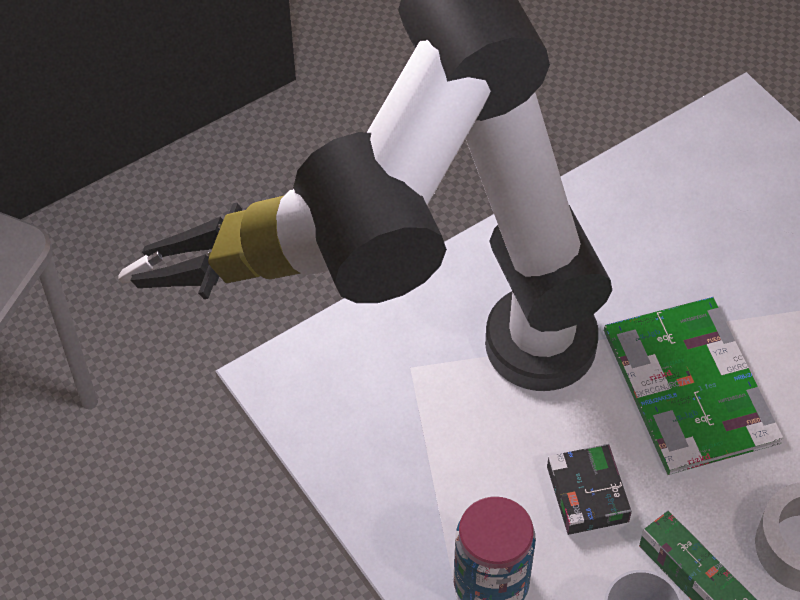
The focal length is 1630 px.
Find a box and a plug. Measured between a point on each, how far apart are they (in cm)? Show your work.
Box: at (588, 489), depth ≈ 178.9 cm
Plug: at (139, 267), depth ≈ 152.2 cm
Difference across the image ≈ 51.0 cm
Depth difference = 178.9 − 152.2 = 26.7 cm
Distance = √(difference across the image² + depth difference²) = √(51.0² + 26.7²) = 57.6 cm
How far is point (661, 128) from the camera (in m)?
2.11
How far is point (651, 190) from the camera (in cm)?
205.7
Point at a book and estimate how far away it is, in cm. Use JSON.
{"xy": [692, 385], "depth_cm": 188.0}
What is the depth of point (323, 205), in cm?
136.6
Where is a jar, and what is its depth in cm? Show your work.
Pixel: (494, 551)
Edge pixels: (455, 547), (533, 551)
Size in pixels = √((533 − 455)² + (551 − 547)²) = 78 px
Physical size ≈ 7.9 cm
Depth = focal length × physical size / size in pixels = 1630 × 7.9 / 78 = 165.1 cm
